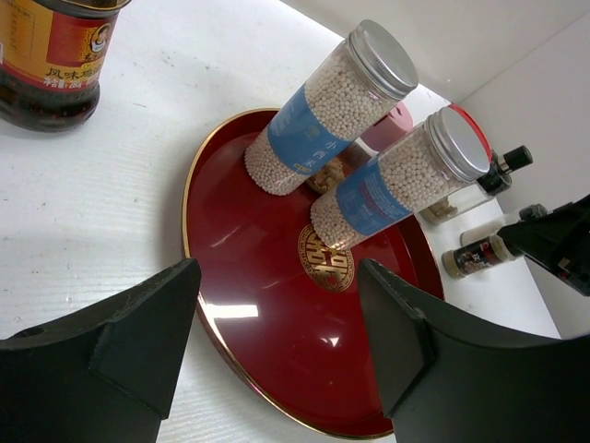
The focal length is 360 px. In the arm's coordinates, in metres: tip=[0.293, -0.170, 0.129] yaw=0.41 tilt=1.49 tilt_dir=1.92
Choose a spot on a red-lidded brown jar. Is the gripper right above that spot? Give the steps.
Red-lidded brown jar: pixel (53, 41)
Where the gripper would land: (171, 335)
Offset right in the image ≈ -0.112 m
Offset up in the image ≈ 0.108 m
Image right, in the arm's axes = (cos(yaw), sin(yaw)) = (cos(0.41), sin(0.41)) = (0.917, 0.399)
Image up, in the arm's axes = (-sin(yaw), cos(yaw)) = (-0.399, 0.917)
Move = offset right * image right + offset up * image up = -0.112 * (0.917, 0.399) + 0.108 * (-0.399, 0.917) = (-0.146, 0.054) m
Target = tip + move = (0.293, -0.170) + (-0.146, 0.054) = (0.147, -0.116) m
Length of the move = sqrt((-0.146)^2 + 0.054^2) = 0.156 m
Lined up (within 0.02 m)? 0.156 >= 0.02, so no
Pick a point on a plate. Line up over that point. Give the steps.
Plate: pixel (279, 304)
Where the gripper would land: (171, 335)
Offset right in the image ≈ 0.082 m
Offset up in the image ≈ 0.040 m
Image right, in the arm's axes = (cos(yaw), sin(yaw)) = (cos(0.41), sin(0.41)) = (0.917, 0.399)
Image up, in the arm's axes = (-sin(yaw), cos(yaw)) = (-0.399, 0.917)
Move = offset right * image right + offset up * image up = 0.082 * (0.917, 0.399) + 0.040 * (-0.399, 0.917) = (0.059, 0.069) m
Target = tip + move = (0.293, -0.170) + (0.059, 0.069) = (0.352, -0.101) m
Length of the move = sqrt(0.059^2 + 0.069^2) = 0.091 m
Lined up before moving (within 0.02 m)? 0.091 >= 0.02, so no
